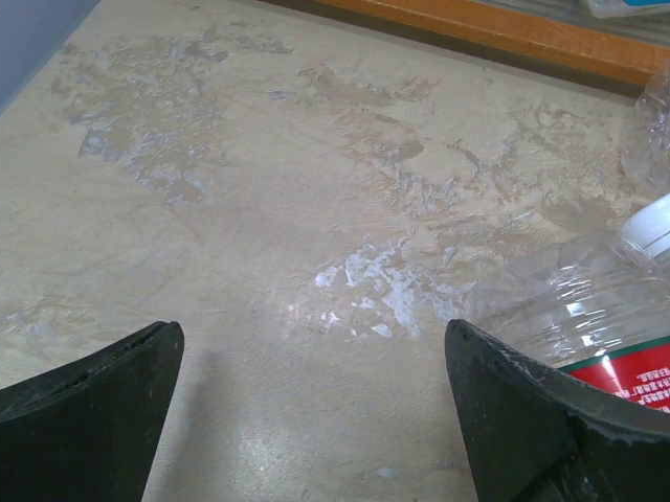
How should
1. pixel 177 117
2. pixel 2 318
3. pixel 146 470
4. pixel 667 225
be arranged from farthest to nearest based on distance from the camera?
pixel 177 117 > pixel 2 318 > pixel 667 225 > pixel 146 470

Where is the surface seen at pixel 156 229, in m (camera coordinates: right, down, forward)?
(-0.080, -0.010, 0.202)

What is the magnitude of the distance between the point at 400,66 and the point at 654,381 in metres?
0.20

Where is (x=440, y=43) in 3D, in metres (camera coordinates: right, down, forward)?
(0.060, -0.119, 0.259)

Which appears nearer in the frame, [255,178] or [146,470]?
[146,470]

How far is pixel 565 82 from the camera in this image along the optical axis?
24.7 centimetres

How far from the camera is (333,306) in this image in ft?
0.61

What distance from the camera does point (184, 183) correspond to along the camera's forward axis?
0.699ft

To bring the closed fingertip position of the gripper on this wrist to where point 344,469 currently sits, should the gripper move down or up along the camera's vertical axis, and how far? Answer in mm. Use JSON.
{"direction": "down", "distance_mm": 52}

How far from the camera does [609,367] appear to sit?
117 millimetres

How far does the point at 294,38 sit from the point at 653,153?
0.632 ft

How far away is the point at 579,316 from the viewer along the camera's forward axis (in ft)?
0.42

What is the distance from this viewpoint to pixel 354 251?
0.20 metres

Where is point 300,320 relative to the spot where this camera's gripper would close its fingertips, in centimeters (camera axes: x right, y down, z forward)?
(-0.6, 0.3, 3.6)

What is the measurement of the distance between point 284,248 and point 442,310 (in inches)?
2.85

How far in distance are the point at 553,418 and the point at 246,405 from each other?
0.12 m

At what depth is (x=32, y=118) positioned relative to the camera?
0.755 ft

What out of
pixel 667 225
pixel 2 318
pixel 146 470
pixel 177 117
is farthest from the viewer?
pixel 177 117

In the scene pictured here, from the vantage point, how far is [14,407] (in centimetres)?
7.7

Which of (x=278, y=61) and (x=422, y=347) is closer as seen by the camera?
(x=422, y=347)

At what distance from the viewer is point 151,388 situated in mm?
122

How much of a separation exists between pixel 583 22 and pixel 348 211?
15.7cm

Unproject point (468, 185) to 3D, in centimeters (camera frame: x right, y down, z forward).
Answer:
(6.4, -3.1, 21.5)

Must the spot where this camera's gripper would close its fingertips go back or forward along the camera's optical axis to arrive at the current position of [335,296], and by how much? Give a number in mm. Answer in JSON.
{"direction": "forward", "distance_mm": 41}

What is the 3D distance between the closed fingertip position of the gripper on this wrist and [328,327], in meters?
0.04

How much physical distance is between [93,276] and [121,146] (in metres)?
0.07
